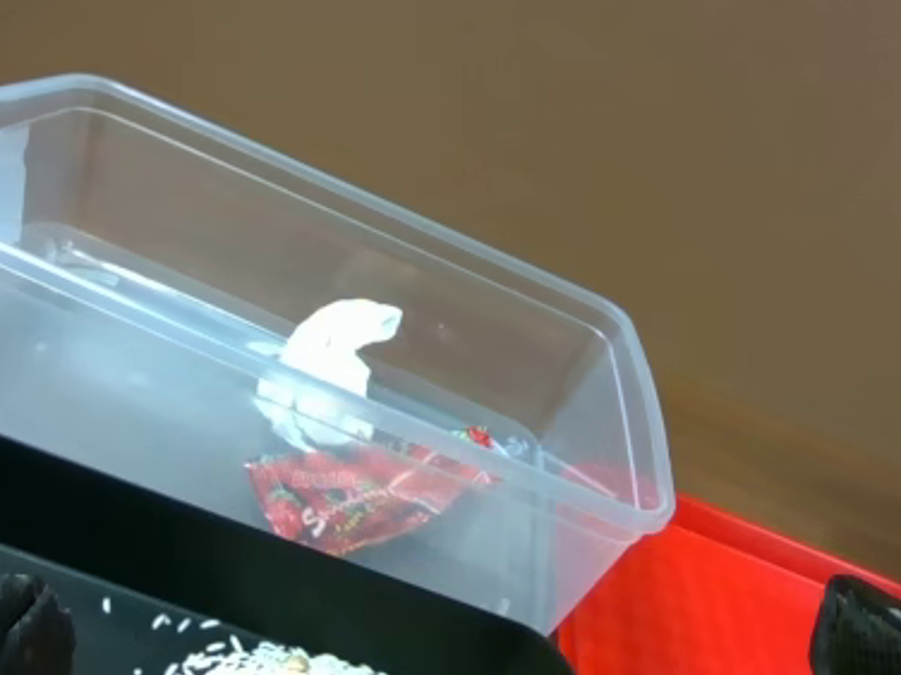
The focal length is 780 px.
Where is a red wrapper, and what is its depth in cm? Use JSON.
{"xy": [341, 499], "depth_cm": 27.6}
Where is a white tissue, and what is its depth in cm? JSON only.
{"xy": [353, 324], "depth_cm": 38.0}
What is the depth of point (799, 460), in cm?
61.0
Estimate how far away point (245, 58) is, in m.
0.560
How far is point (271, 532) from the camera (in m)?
0.286
